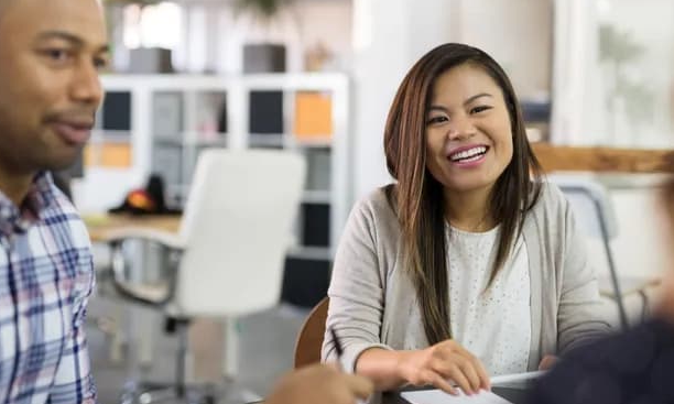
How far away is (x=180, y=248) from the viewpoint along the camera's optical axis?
327 centimetres

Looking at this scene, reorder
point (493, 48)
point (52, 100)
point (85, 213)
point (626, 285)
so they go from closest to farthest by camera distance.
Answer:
point (52, 100), point (626, 285), point (85, 213), point (493, 48)

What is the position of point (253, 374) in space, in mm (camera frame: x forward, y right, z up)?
(4335, -396, -823)

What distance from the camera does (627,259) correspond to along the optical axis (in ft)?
10.4

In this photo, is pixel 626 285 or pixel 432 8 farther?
pixel 432 8

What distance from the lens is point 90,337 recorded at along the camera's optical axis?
16.8 ft

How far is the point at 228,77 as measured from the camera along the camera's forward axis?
6.56m

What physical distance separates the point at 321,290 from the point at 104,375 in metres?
2.30

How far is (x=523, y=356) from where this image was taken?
142 cm

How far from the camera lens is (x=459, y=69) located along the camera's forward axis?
1.40 metres

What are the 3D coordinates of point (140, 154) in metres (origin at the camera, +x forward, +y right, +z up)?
(6.79, -1.47, 0.35)

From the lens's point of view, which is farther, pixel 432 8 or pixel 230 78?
pixel 230 78

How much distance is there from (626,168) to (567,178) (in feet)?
0.59

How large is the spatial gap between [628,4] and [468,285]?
3.19 m

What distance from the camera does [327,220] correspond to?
6370mm

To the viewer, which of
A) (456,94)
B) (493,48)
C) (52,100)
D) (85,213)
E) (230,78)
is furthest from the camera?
(230,78)

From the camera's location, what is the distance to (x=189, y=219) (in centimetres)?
327

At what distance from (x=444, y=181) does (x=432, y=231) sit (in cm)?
9

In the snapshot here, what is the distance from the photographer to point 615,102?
4271mm

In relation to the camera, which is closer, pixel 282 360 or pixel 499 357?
pixel 499 357

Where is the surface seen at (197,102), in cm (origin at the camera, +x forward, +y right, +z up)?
(667, -102, 73)

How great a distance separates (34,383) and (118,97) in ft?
20.2

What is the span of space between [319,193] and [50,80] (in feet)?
18.5
